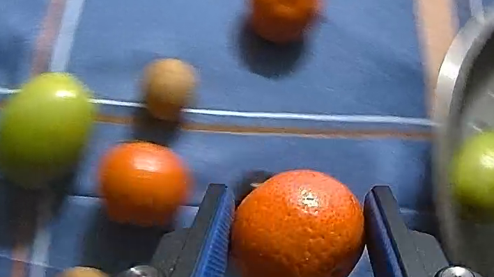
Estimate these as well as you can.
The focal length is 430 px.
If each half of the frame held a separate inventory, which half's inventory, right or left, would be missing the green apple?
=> right
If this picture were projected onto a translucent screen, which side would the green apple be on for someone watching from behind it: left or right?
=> right
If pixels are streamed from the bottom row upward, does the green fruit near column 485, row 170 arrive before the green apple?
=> yes
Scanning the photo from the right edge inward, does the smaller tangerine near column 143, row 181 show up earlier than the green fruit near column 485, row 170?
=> no
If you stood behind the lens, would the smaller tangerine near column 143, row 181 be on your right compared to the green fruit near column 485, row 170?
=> no
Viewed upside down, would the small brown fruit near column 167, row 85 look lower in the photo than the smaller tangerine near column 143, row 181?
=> yes
